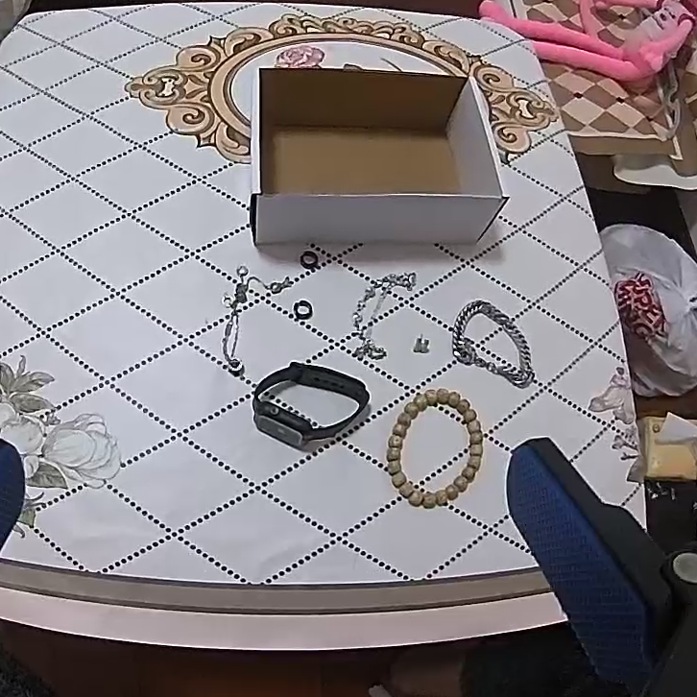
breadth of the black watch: 7 cm.
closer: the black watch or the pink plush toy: The black watch.
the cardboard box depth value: 48 cm.
